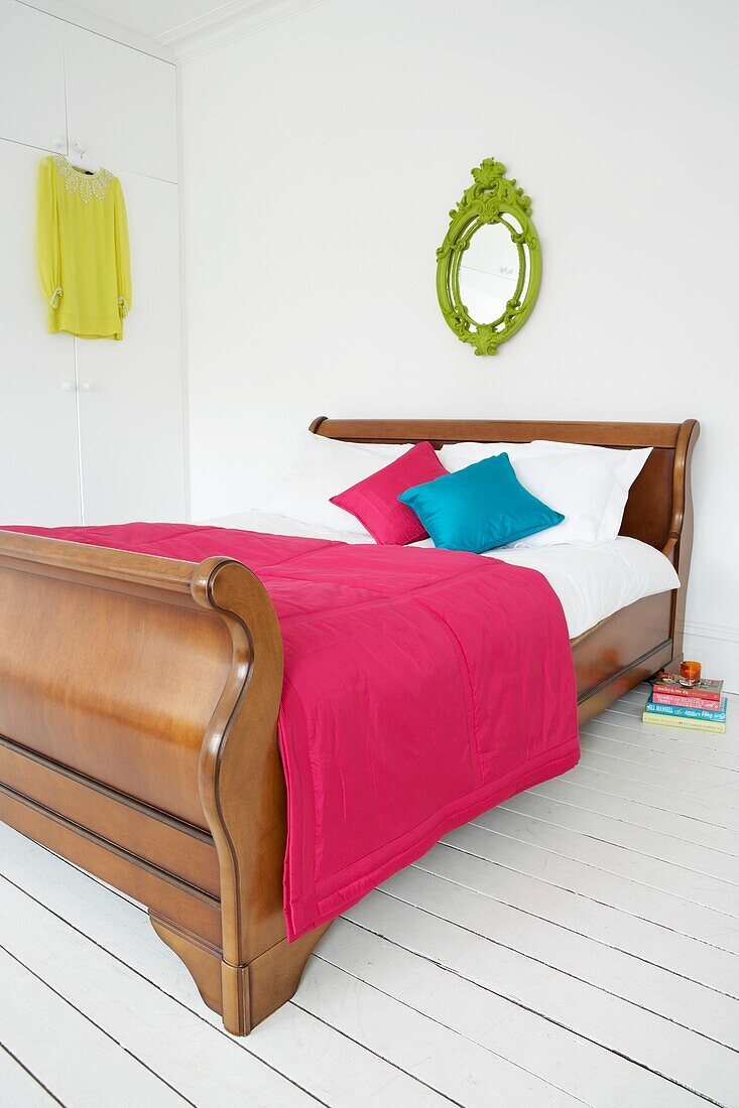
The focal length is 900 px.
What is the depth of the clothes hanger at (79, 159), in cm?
423.4
